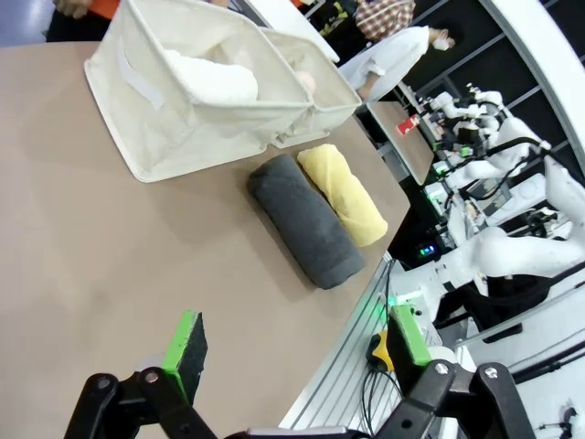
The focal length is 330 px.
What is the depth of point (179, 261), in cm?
35.9
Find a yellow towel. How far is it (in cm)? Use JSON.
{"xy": [324, 164], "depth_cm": 62.0}
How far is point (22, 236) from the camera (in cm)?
23.5
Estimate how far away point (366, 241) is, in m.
0.63
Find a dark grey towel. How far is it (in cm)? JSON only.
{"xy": [312, 230], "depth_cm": 46.6}
